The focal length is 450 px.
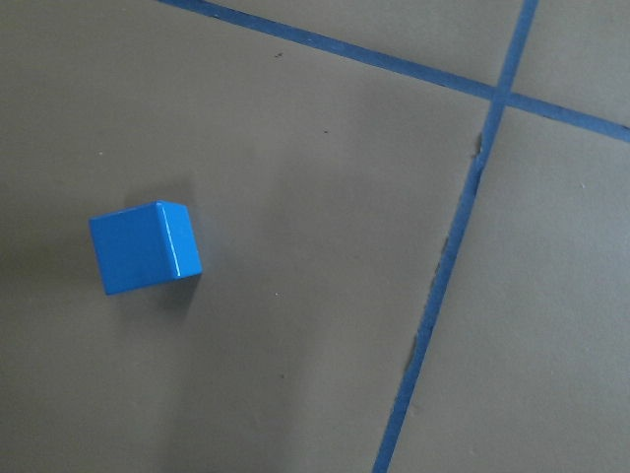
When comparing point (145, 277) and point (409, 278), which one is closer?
point (145, 277)

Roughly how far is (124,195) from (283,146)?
12.3 cm

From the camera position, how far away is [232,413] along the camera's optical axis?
1.080ft

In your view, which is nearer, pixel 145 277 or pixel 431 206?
pixel 145 277

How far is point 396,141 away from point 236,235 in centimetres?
13.3

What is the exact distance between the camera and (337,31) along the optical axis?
328 mm

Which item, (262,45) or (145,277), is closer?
(145,277)

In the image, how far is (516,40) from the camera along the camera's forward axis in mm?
321

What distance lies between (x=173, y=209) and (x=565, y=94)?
282 mm

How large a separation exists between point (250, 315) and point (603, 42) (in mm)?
316

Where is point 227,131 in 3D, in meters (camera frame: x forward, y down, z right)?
(0.331, -0.075, -0.064)

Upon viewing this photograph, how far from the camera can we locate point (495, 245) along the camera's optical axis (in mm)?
321

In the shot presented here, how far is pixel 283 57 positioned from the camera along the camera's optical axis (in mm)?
330

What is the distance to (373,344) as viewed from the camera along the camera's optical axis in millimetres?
325

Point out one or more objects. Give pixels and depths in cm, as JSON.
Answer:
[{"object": "blue block", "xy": [144, 247], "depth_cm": 28.2}]

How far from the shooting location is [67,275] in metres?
0.34

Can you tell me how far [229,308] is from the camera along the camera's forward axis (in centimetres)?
33.0

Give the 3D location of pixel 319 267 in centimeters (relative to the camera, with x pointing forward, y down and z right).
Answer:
(32.7, 2.3, 0.2)
